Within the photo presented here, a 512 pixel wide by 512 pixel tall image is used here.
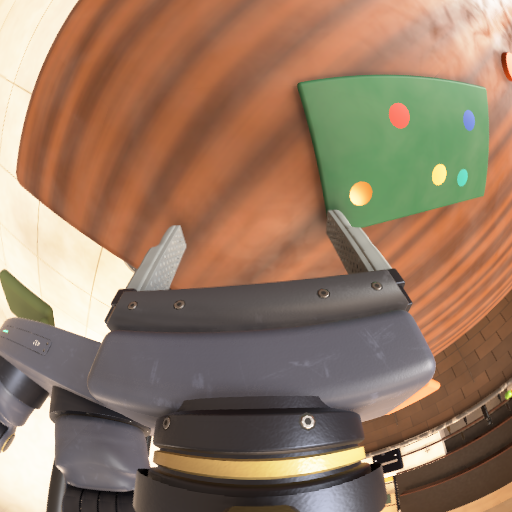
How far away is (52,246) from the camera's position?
1.096m

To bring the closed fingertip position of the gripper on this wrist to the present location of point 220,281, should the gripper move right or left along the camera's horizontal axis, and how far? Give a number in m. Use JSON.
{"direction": "left", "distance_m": 0.032}

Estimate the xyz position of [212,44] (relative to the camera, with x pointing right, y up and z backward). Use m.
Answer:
(-0.028, 0.135, -0.091)

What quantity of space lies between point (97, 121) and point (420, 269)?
13.56 inches

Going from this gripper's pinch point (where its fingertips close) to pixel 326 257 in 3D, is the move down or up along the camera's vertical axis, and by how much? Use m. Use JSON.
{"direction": "down", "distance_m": 0.022}

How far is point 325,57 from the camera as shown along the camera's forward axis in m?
0.096

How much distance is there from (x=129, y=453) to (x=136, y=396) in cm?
25.3

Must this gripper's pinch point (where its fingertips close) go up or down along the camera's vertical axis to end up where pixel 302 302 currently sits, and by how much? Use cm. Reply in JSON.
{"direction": "down", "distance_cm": 3.6}

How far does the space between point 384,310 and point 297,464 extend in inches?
2.12

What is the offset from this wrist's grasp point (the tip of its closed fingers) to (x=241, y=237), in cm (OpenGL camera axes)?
(-1.0, -0.6, -1.5)

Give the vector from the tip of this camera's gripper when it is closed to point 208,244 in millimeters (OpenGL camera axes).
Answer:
(-38, -11, -18)

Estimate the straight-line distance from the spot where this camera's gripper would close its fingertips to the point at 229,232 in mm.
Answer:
23

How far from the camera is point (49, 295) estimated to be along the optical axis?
1406 mm

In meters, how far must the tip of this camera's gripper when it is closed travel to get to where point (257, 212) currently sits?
0.013

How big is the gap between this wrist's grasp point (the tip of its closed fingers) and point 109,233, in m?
0.135

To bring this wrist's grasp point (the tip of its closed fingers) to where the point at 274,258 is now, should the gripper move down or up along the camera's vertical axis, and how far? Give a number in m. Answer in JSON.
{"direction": "down", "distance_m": 0.023}

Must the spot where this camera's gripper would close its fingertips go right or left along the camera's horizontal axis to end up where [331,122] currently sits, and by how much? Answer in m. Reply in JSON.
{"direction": "right", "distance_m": 0.051}

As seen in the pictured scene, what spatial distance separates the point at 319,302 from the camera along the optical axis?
6.8 centimetres

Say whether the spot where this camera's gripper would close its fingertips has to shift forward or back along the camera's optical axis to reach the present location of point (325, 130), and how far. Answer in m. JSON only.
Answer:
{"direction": "back", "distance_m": 0.040}

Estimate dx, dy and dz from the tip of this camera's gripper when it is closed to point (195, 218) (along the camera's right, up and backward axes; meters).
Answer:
(-0.046, 0.009, -0.004)
